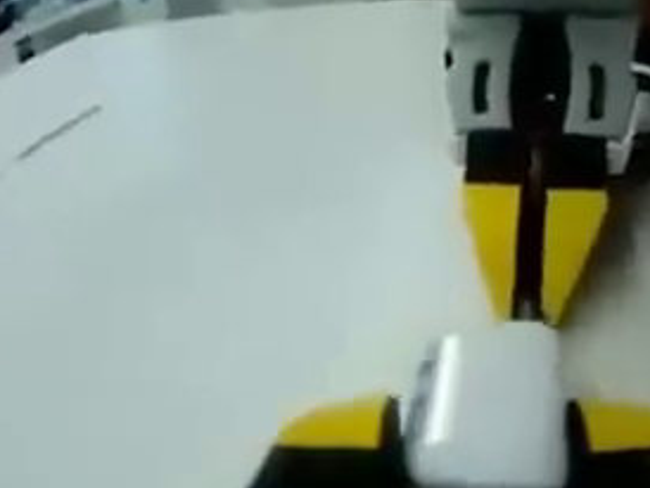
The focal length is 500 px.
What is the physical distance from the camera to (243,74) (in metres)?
0.47

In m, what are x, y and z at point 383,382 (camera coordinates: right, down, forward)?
(0.017, 0.044, 0.155)

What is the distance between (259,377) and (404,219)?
10.2cm

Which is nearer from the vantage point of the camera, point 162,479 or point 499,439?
point 499,439

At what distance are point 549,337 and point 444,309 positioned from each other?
6.5 centimetres

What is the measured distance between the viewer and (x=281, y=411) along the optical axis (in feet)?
0.51

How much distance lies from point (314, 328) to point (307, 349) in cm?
1.0

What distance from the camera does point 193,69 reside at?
1.743 feet

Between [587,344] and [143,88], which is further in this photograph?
[143,88]

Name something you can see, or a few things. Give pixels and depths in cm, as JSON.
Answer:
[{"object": "black Type-C plug", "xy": [525, 299], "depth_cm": 15.4}, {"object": "white table", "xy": [136, 290], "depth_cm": 21.9}, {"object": "white charger adapter", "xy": [482, 403], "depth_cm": 9.8}]

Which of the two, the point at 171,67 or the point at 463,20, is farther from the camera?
the point at 171,67

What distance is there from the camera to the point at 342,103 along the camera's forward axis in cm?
36.4

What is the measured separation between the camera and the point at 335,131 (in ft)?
1.05

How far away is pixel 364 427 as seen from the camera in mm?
99

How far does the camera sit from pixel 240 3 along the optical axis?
404.2 cm

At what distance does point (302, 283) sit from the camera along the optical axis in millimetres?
204

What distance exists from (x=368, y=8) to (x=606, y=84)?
1.958 ft

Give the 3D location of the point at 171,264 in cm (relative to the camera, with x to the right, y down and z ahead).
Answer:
(-7.3, 1.1, 23.1)
